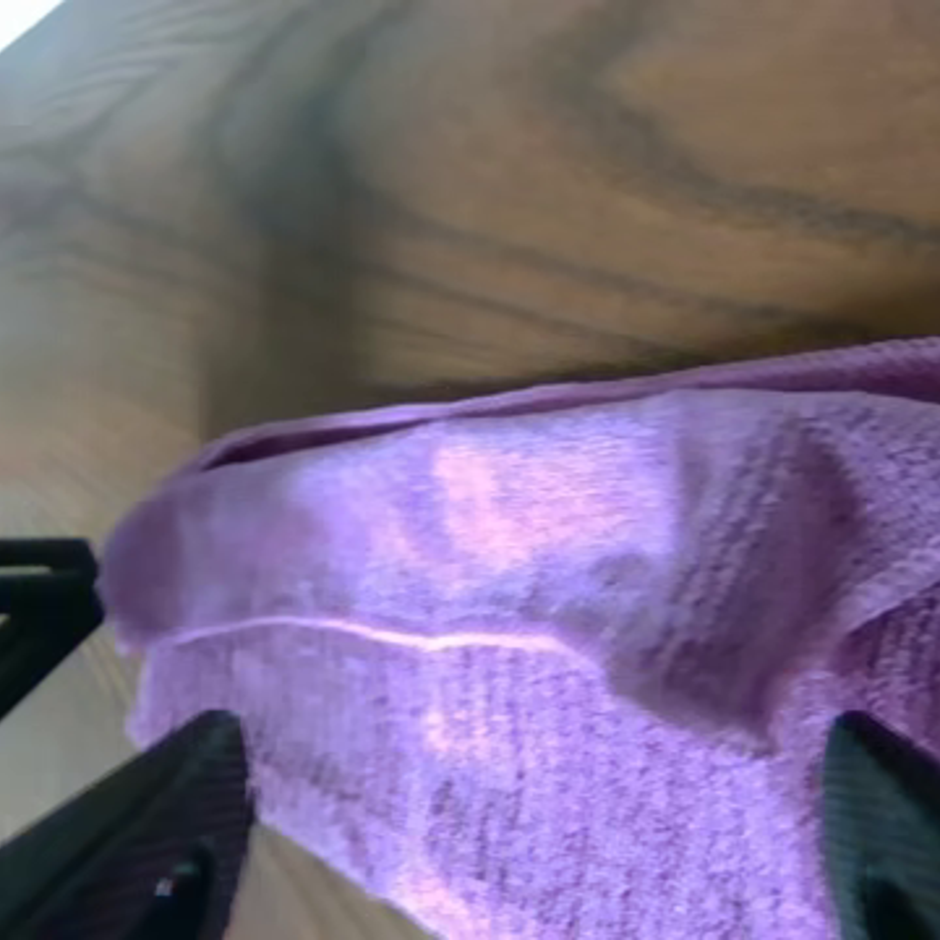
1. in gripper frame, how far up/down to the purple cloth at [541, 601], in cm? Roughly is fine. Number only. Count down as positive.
2
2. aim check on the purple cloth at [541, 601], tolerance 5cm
yes
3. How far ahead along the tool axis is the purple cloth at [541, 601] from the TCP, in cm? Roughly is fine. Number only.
7
